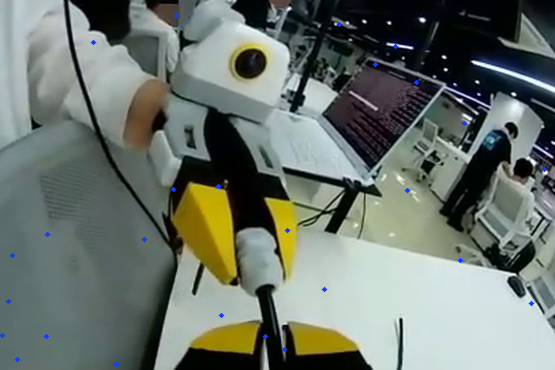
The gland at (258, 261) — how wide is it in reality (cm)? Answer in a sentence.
The gland at (258, 261) is roughly 1.9cm across.

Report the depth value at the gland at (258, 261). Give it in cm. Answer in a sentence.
The camera is separated from the gland at (258, 261) by 12.3cm.

